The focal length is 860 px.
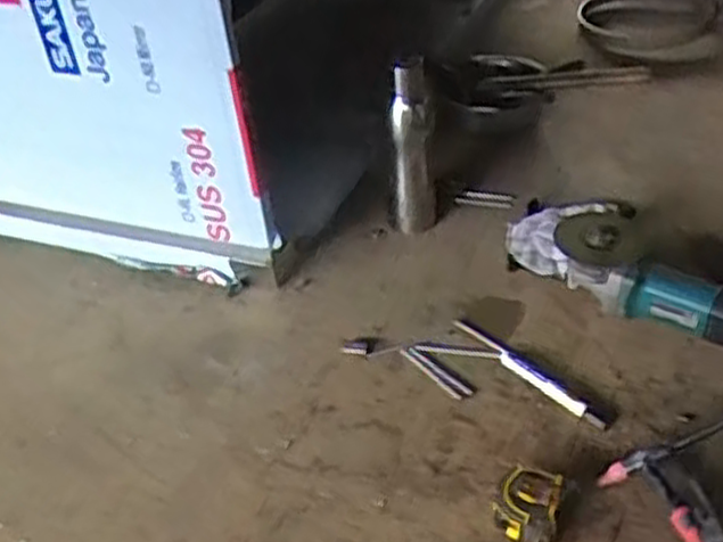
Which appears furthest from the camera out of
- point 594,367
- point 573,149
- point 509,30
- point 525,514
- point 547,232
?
point 509,30

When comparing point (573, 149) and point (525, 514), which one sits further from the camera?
point (573, 149)

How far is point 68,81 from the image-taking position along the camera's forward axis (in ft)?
3.324

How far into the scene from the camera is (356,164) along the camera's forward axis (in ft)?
4.449

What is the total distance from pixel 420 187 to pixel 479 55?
0.504 meters

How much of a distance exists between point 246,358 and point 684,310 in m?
0.501

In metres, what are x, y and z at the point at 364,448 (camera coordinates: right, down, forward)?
(0.004, 0.180, 0.880)

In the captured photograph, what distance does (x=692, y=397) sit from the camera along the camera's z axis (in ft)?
3.047

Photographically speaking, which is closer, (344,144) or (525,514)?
(525,514)

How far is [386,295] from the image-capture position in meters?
1.069

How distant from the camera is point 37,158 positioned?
112.5cm

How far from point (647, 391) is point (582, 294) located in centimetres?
15.0

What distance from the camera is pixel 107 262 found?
1169mm

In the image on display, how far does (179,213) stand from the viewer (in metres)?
1.077

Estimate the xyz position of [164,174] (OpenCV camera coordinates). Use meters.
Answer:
(-0.234, -0.115, 1.045)

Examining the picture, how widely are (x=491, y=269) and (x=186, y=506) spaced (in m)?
0.481

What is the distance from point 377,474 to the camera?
85.0cm

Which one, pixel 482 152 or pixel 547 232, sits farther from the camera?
pixel 482 152

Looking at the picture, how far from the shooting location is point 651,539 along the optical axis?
2.562ft

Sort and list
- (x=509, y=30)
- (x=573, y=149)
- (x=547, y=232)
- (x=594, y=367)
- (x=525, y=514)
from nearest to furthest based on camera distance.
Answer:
1. (x=525, y=514)
2. (x=594, y=367)
3. (x=547, y=232)
4. (x=573, y=149)
5. (x=509, y=30)

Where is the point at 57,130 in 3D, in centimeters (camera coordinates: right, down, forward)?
(-37.0, -17.1, 107.6)

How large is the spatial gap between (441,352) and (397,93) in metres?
0.321

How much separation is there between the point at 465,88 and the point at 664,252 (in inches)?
17.36
